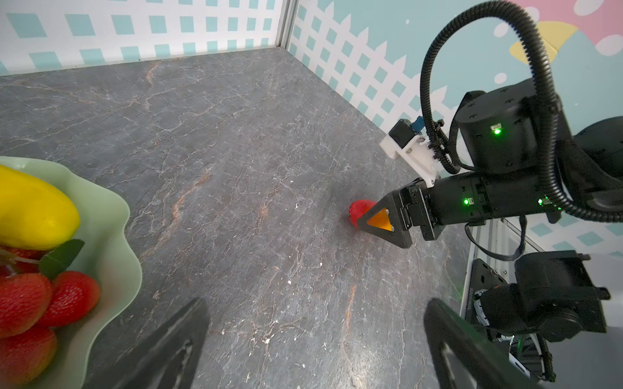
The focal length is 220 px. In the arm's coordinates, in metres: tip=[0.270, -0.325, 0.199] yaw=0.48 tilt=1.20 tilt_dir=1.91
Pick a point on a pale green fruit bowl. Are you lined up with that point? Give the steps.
Pale green fruit bowl: at (107, 260)
Going straight down, the gripper lands at: (251, 358)
Error right in the image ≈ -0.147 m
Error up in the image ≈ 0.061 m
Image right, in the arm's axes = (cos(yaw), sin(yaw)) = (cos(0.48), sin(0.48)) = (0.887, 0.462)
Image up, in the arm's axes = (-sin(yaw), cos(yaw)) = (-0.462, 0.887)
Move = error right × image right + error up × image up = -0.147 × (0.887, 0.462) + 0.061 × (-0.462, 0.887) = (-0.159, -0.014) m
New position = tip + move = (0.270, -0.325) + (-0.159, -0.014) = (0.111, -0.339) m
Distance to move = √((-0.159)² + (-0.014)²) = 0.160 m
Lined up (within 0.02 m)? 0.160 ≥ 0.02, so no
